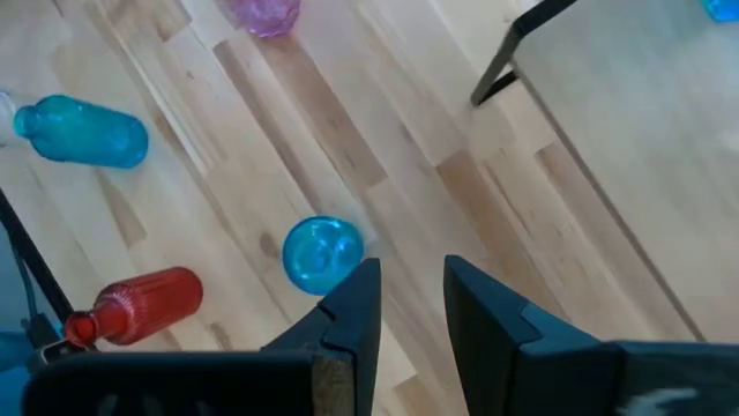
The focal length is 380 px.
(1) After mirroring the image left-to-right, would the red vase located at (x=144, y=302) sit to the right or left of the pink vase located at (x=268, y=16)?
Solution: Right
(2) After mirroring the image horizontally, which of the two has the smaller x coordinate, the blue vase located at (x=325, y=246) or the red vase located at (x=144, y=302)?
Solution: The blue vase
